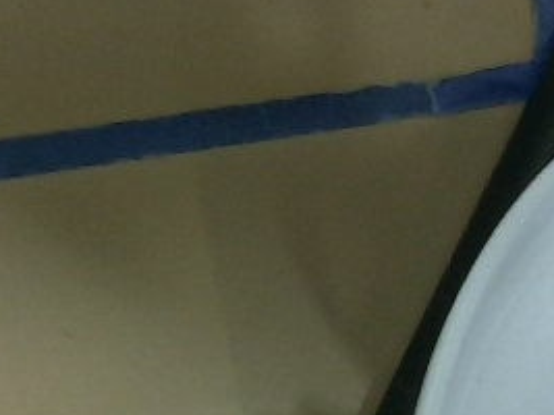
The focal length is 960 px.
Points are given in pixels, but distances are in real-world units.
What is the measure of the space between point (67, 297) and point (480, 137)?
0.364 feet

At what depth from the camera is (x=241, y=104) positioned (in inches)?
9.34

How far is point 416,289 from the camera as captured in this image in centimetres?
24.8

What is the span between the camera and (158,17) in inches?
9.16

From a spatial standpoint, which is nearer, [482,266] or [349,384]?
[482,266]

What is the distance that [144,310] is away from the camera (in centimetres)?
24.1

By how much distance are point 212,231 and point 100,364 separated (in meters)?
0.043

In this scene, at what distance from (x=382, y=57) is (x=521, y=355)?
0.086 meters

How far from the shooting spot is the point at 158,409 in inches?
9.64

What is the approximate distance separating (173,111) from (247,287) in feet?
0.156

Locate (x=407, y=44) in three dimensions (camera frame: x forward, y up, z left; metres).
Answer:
(0.240, 0.040, -0.033)

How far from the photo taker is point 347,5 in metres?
0.237

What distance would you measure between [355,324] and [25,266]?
3.28 inches

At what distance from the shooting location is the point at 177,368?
0.244m

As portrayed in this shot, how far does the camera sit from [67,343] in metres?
0.240

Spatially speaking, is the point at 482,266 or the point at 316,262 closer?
the point at 482,266

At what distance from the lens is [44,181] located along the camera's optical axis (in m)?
0.235

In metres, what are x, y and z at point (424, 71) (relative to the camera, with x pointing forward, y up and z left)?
(0.241, 0.034, -0.037)

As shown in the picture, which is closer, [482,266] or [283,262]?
[482,266]

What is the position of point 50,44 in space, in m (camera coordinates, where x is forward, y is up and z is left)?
(0.231, 0.038, 0.053)

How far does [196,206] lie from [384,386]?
0.069m
